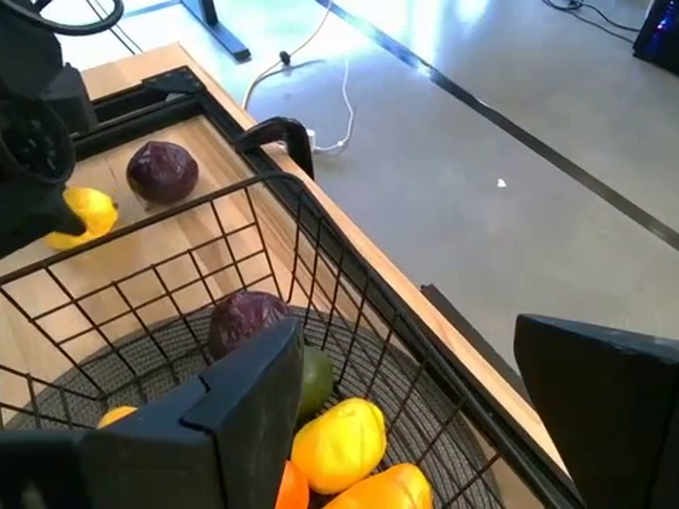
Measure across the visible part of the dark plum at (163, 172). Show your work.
Physical size ≈ 6.5 cm
Endpoints: (139, 197), (186, 150)
Size in the image = √((186 − 139)² + (197 − 150)²) = 66 px
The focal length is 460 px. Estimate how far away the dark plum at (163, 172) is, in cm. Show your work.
Depth = focal length × physical size ÷ size in the image = 460 × 6.5 ÷ 66 = 45.3 cm
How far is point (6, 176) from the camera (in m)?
0.31
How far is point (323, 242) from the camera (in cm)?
44.5
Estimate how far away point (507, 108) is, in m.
2.08
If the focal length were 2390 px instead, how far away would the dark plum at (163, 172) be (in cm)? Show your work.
Depth = focal length × physical size ÷ size in the image = 2390 × 6.5 ÷ 66 = 235.4 cm
